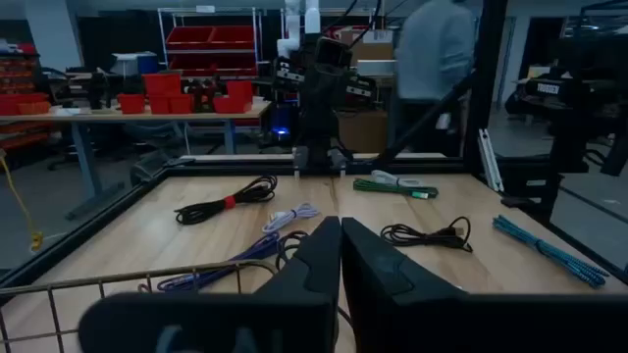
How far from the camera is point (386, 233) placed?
0.489m

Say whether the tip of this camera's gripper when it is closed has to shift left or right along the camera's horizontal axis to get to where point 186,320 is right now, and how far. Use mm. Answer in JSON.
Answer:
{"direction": "left", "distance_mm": 24}

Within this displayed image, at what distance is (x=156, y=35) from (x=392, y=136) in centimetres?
374.8

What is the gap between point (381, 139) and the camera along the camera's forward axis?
2.419 m

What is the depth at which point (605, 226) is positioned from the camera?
1.955 metres

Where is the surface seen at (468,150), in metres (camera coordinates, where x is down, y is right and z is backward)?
(-0.068, 0.359, -0.745)

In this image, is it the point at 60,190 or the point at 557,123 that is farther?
the point at 60,190

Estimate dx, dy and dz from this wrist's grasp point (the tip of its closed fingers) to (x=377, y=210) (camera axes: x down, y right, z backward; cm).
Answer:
(3.7, 10.0, -46.3)

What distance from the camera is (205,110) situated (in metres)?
2.212

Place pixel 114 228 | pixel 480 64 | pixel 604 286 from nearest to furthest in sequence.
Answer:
pixel 604 286 → pixel 114 228 → pixel 480 64

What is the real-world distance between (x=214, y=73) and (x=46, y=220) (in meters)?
2.404

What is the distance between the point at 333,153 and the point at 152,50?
4.567 meters

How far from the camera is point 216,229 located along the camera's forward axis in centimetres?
51.4

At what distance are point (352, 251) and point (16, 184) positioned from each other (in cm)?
413.2

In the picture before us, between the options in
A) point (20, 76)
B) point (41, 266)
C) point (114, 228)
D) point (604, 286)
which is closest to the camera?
point (604, 286)

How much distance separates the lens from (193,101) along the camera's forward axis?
221.3cm

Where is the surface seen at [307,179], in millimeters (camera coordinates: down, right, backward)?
(1, -19, -725)

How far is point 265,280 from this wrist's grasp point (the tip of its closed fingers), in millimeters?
312

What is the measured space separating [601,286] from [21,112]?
3020 mm

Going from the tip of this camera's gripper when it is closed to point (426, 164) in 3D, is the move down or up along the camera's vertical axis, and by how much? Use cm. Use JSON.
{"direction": "up", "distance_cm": 5.6}

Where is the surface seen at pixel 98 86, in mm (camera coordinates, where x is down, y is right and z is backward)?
(-723, -1695, -2452)

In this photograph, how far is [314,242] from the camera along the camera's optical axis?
83 mm

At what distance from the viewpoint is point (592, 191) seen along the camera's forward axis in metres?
2.451

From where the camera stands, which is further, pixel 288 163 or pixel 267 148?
pixel 267 148

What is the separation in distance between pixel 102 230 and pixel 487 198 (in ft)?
2.277

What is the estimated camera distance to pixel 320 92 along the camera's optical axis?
0.553m

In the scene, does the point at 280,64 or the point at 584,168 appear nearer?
the point at 280,64
